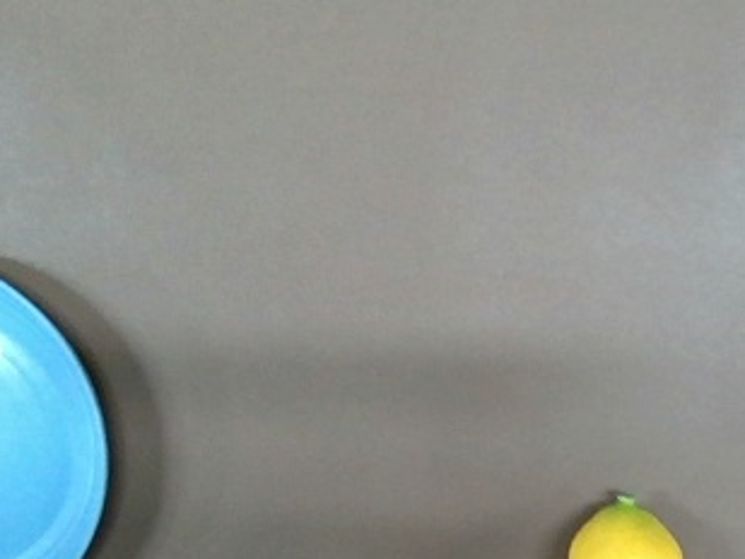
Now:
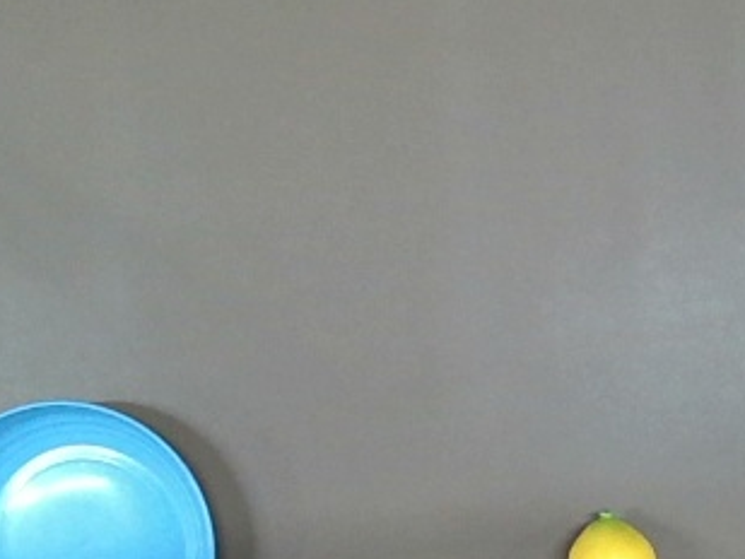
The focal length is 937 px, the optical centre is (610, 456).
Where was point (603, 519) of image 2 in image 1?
[622, 505]
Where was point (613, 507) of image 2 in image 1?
[636, 488]
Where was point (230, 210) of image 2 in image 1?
[167, 9]
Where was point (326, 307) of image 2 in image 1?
[288, 165]
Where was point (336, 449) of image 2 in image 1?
[283, 359]
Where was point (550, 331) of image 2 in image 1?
[587, 242]
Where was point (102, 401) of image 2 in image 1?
out of view
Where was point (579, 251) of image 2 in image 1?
[641, 139]
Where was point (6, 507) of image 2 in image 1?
out of view
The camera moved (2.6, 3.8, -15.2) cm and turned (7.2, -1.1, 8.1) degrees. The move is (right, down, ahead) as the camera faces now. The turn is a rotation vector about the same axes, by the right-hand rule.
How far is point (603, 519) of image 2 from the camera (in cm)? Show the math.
Match in image 1: (622, 505)
Lens distortion: small
Corrected for the turn = (622, 505) rotated by (-7.2, 1.1, -8.1) degrees = (656, 621)
Parallax in y = 621 − 519 = 102 px
Pixels from centre = 621 − 456 = 165 px
Depth = (focal length × move down − pixels from centre × move ahead) ÷ parallax = (937 × 3.8 − 165 × (-15.2)) ÷ 102 = (3560.6 − (-2508)) ÷ 102 = 6068.6 ÷ 102 = 59.5 cm
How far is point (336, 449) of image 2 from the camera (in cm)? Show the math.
Match in image 1: (283, 359)
Lens distortion: small
Corrected for the turn = (283, 359) rotated by (-7.2, 1.1, -8.1) degrees = (302, 522)
Parallax in y = 522 − 449 = 73 px
Pixels from centre = 522 − 456 = 66 px
Depth = (focal length × move down − pixels from centre × move ahead) ÷ parallax = (937 × 3.8 − 66 × (-15.2)) ÷ 73 = (3560.6 − (-1003.2)) ÷ 73 = 4563.8 ÷ 73 = 62.5 cm
